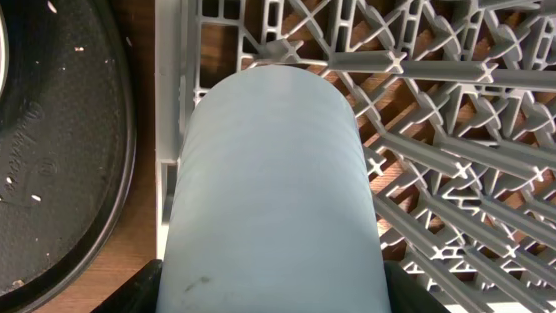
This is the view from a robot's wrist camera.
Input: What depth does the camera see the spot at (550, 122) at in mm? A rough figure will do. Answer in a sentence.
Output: The spot at (550, 122) lies at roughly 274 millimeters from the camera.
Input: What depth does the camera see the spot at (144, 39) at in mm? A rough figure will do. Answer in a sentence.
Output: The spot at (144, 39) lies at roughly 217 millimeters from the camera.
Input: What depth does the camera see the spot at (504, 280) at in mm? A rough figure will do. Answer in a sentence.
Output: The spot at (504, 280) lies at roughly 271 millimeters from the camera.
